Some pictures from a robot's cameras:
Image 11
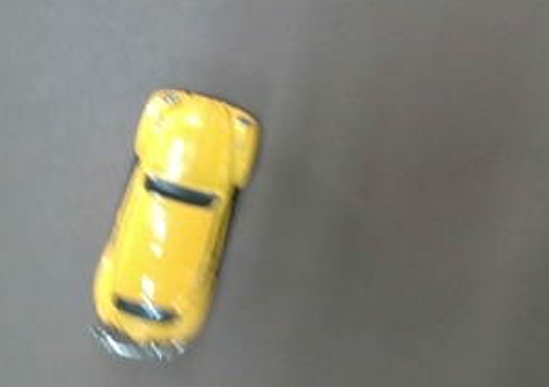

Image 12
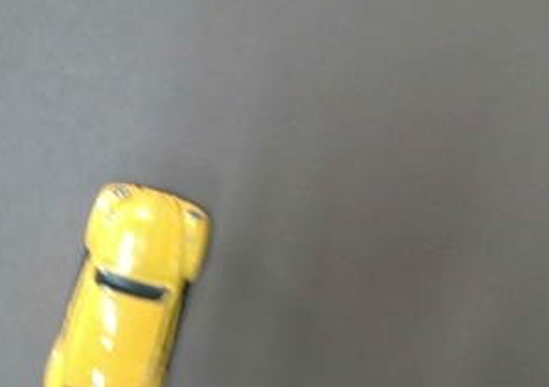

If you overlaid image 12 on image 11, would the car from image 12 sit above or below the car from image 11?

Below.

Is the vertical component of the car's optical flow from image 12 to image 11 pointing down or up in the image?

Up.

